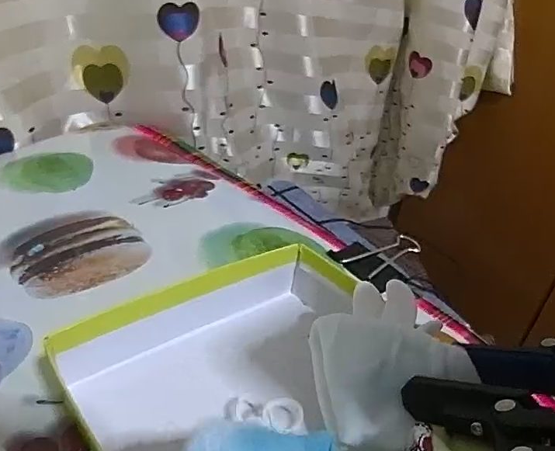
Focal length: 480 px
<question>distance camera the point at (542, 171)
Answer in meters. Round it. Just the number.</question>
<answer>0.80</answer>
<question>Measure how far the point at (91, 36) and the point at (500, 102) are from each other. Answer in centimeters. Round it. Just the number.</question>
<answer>71</answer>
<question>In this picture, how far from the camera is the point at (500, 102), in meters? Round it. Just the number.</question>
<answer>0.83</answer>
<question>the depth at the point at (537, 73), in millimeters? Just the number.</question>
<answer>763</answer>
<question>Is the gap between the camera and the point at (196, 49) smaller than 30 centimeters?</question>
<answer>No</answer>
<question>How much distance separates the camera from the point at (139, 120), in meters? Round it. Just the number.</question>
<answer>0.55</answer>
